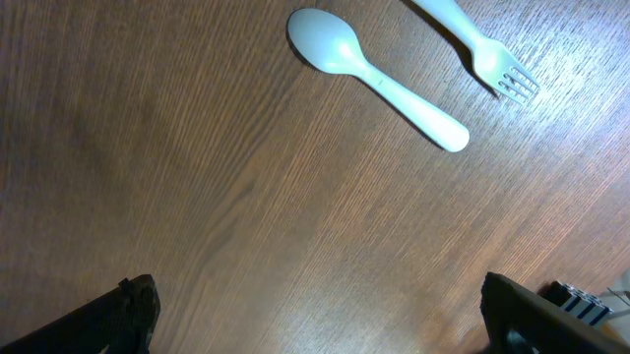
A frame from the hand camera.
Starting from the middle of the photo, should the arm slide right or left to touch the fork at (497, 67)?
right
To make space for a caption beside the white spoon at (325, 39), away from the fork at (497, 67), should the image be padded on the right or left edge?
left
